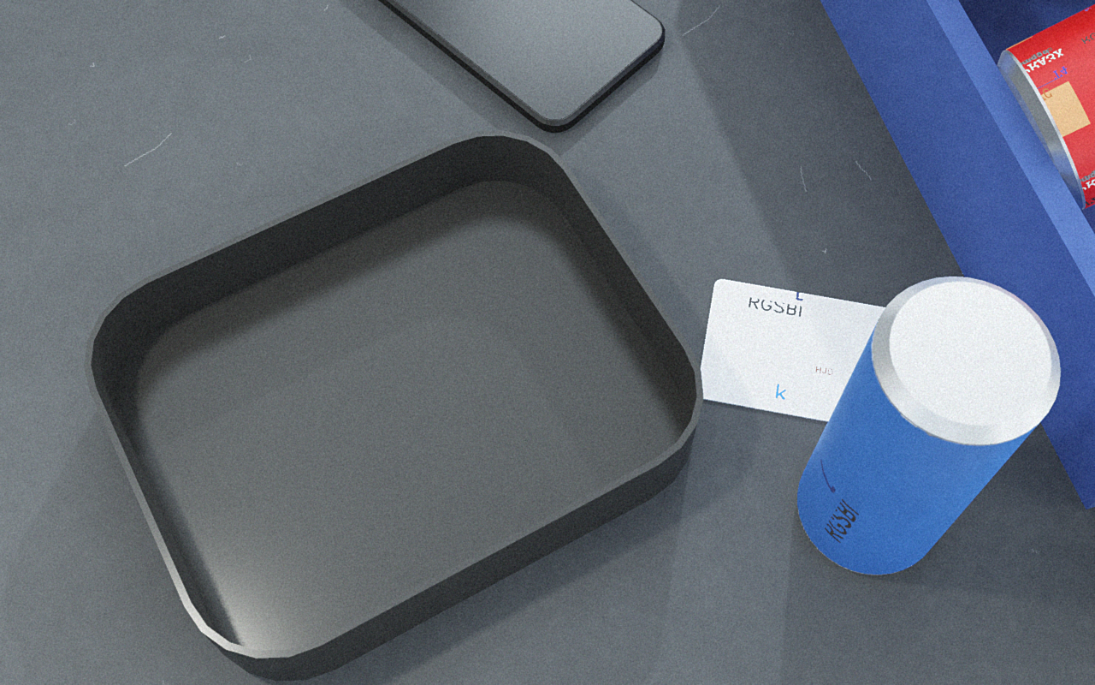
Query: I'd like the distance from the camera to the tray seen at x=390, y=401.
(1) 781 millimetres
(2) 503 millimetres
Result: (2) 503 millimetres
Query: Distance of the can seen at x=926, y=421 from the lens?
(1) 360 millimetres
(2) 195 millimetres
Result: (1) 360 millimetres
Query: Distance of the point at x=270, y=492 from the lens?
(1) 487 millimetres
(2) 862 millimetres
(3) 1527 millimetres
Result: (1) 487 millimetres
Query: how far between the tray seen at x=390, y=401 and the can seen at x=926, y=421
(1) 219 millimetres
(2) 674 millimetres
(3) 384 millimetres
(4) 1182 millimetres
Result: (1) 219 millimetres
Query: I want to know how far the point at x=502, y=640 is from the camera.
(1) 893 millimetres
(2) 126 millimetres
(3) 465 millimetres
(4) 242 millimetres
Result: (3) 465 millimetres
